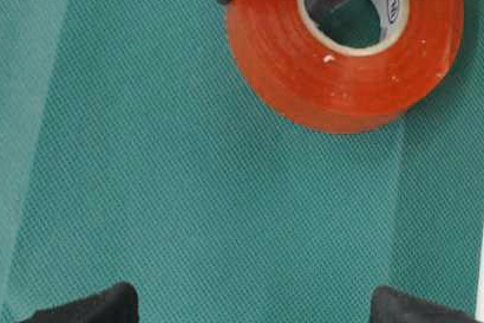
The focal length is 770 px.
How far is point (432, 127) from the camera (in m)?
0.259
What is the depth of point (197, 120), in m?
0.243
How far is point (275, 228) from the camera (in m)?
0.244
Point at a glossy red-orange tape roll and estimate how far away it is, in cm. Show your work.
Position in the image: (331, 88)
Endpoints: (235, 57), (453, 57)
Size in pixels = 453 - 235 = 218 px
True size ≈ 6.8 cm
Distance = focal length * true size / size in pixels = 770 * 6.8 / 218 = 24.0 cm
